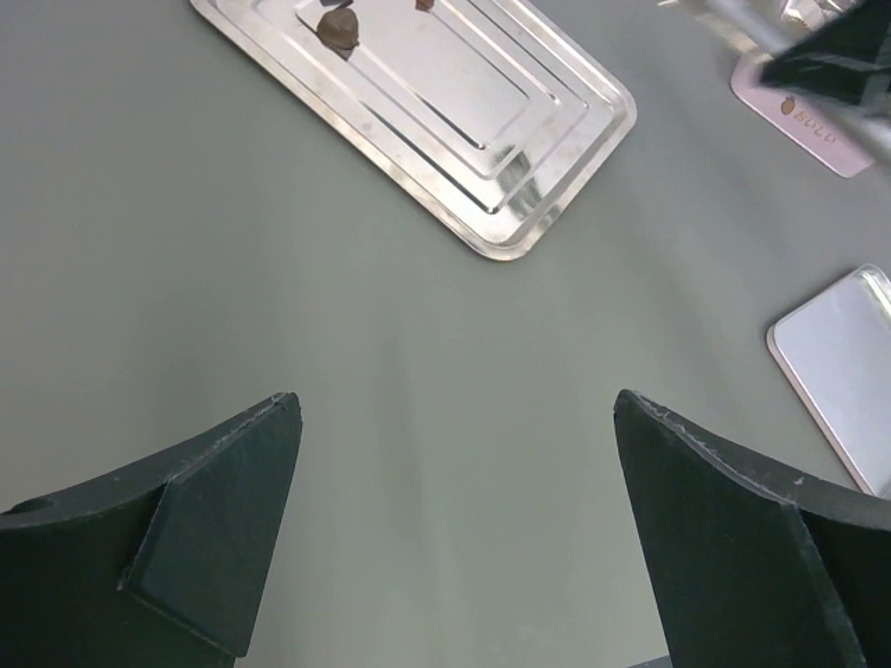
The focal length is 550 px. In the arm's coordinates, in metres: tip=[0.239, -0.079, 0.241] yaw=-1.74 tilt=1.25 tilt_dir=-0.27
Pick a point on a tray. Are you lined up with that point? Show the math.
Tray: at (468, 98)
Where the gripper would land if lowered vertically: (354, 484)
Offset right in the image ≈ 0.074 m
Offset up in the image ≈ 0.332 m
Image right, in the arm's axes = (cos(yaw), sin(yaw)) = (cos(-1.74), sin(-1.74)) = (-0.168, -0.986)
Image up, in the arm's axes = (-sin(yaw), cos(yaw)) = (0.986, -0.168)
Move = offset right × image right + offset up × image up = 0.074 × (-0.168, -0.986) + 0.332 × (0.986, -0.168) = (0.315, -0.129) m
Goal = tip + move = (0.239, -0.079) + (0.315, -0.129) = (0.554, -0.208) m
Distance to move = √(0.315² + (-0.129)²) = 0.340 m
Lined up (within 0.02 m)? 0.340 ≥ 0.02, so no
